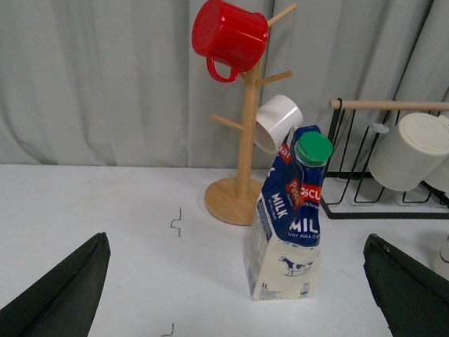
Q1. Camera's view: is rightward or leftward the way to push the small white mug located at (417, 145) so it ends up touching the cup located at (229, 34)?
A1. Leftward

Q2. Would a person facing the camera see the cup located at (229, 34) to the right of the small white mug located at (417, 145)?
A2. Yes

